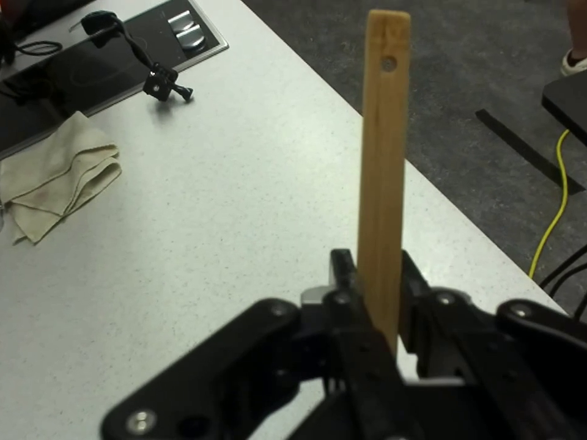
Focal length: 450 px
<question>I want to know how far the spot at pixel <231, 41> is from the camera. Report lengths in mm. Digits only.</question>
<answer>679</answer>
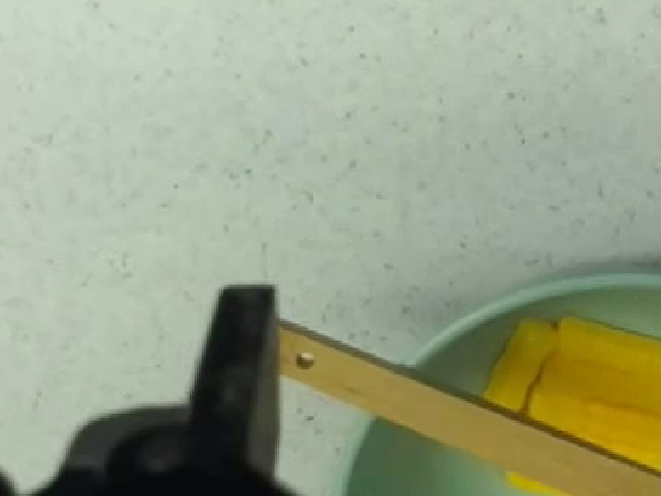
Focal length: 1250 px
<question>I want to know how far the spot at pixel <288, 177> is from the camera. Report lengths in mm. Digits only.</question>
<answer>423</answer>
